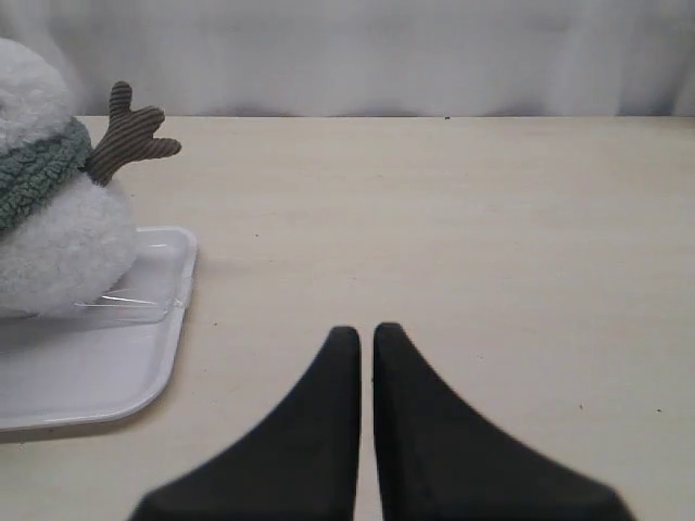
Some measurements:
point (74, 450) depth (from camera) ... 0.303 m.
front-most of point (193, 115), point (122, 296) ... Point (122, 296).
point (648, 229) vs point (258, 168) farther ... Point (258, 168).
